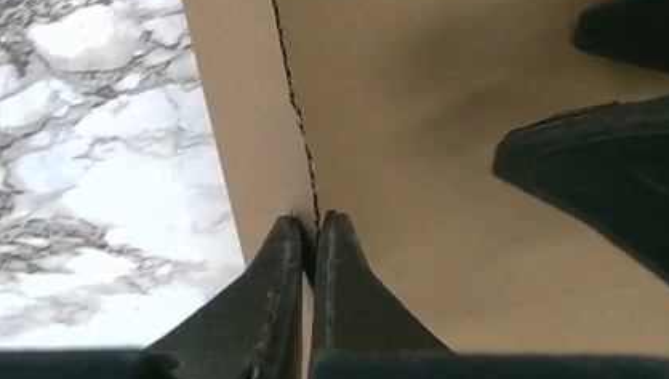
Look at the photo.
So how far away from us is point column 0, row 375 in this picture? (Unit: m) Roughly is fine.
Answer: 0.03
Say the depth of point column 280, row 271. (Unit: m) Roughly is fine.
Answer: 0.11
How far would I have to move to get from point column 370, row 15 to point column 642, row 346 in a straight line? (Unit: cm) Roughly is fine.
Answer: 17
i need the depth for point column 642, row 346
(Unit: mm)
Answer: 271
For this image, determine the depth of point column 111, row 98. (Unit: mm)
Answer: 250
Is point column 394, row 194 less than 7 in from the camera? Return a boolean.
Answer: False
